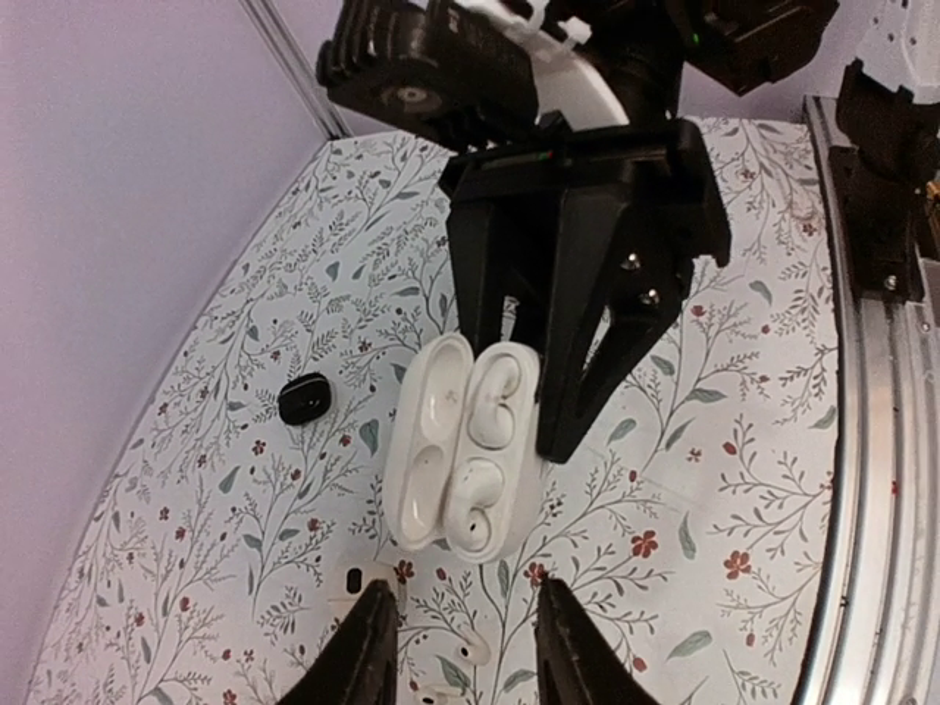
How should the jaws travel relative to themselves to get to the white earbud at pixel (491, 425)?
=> 0.01 metres to the right, 0.01 metres up, 0.05 metres forward
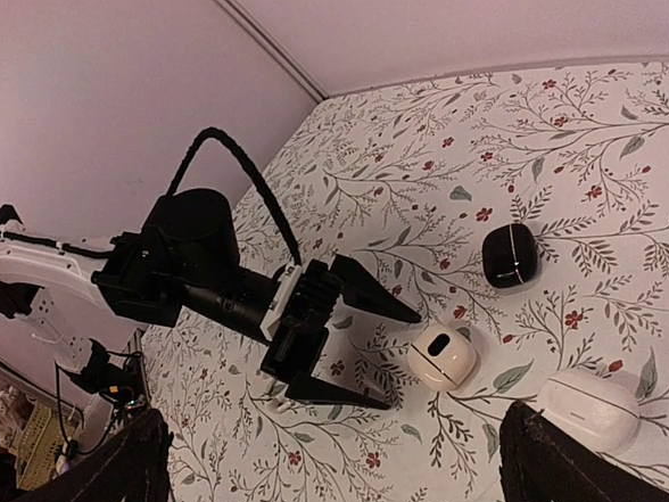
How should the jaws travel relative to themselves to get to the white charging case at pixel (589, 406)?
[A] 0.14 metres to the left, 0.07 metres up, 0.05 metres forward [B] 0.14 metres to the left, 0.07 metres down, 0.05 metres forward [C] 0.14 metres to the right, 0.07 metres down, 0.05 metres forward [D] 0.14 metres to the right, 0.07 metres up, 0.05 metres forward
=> [C] 0.14 metres to the right, 0.07 metres down, 0.05 metres forward
